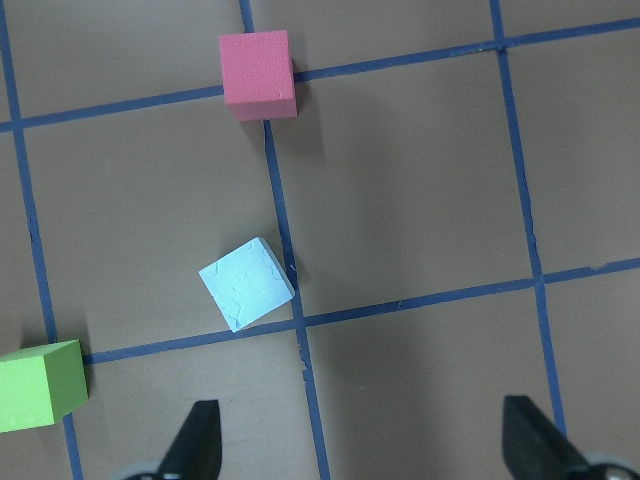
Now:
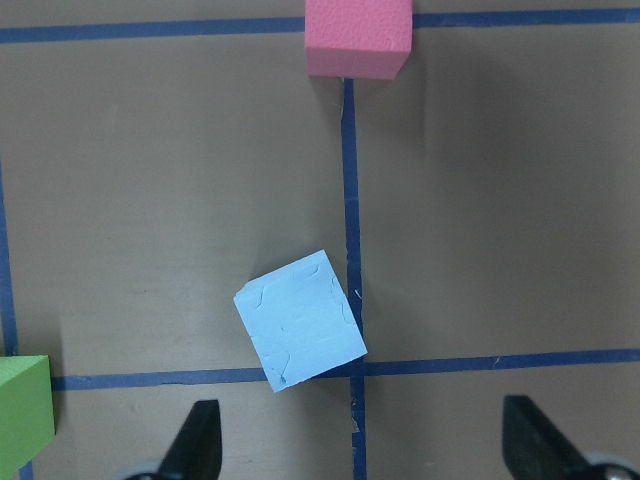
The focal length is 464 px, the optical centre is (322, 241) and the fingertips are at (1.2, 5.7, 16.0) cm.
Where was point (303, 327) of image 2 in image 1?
[247, 286]
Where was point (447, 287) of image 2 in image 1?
[356, 254]
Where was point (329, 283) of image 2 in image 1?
[260, 253]
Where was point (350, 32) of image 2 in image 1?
[253, 91]
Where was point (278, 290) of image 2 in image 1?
[227, 262]
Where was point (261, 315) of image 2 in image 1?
[218, 281]
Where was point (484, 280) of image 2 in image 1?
[382, 246]
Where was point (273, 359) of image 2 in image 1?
[230, 310]
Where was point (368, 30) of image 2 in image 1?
[264, 88]
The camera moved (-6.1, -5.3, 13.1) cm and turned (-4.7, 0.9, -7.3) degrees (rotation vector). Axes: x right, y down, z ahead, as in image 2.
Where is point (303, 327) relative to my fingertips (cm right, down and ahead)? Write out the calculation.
Match in image 1: (247, 286)
Lens distortion: small
Corrected for the turn = (247, 286) rotated by (4.7, -0.9, 7.3) degrees = (237, 238)
Parallax in y = 238 - 327 = -89 px
Pixels from centre = 238 - 241 = -3 px
Depth = (focal length * move down - pixels from centre * move ahead) / parallax = (464 * (-5.3) - (-3) * 13.1) / (-89) = (-2459.2 - (-39.3)) / (-89) = -2419.9 / (-89) = 27.2 cm
Right of the camera = (x - centre x) * depth / focal length = (303 - 322) * 27.2 / 464 = -1.1 cm
Down from the camera = (y - centre y) * depth / focal length = (327 - 241) * 27.2 / 464 = 5.0 cm
From the fingertips = (right, down, depth) - fingertips = (-1.1, 5.0, 27.2) - (1.2, 5.7, 16.0) = (-2.3, -0.7, 11.2) cm
Between the fingers? no
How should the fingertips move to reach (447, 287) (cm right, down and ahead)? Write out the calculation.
Match in image 1: (356, 254)
Lens distortion: small
Corrected for the turn = (356, 254) rotated by (4.7, -0.9, 7.3) degrees = (349, 220)
Parallax in x = 349 - 447 = -98 px
Pixels from centre = 349 - 322 = 27 px
Depth = (focal length * move right - pixels from centre * move ahead) / parallax = (464 * (-6.1) - 27 * 13.1) / (-98) = (-2830.4 - 353.7) / (-98) = -3184.1 / (-98) = 32.5 cm
Right of the camera = (x - centre x) * depth / focal length = (447 - 322) * 32.5 / 464 = 8.8 cm
Down from the camera = (y - centre y) * depth / focal length = (287 - 241) * 32.5 / 464 = 3.2 cm
From the fingertips = (right, down, depth) - fingertips = (8.8, 3.2, 32.5) - (1.2, 5.7, 16.0) = (7.6, -2.5, 16.5) cm
Between the fingers? no
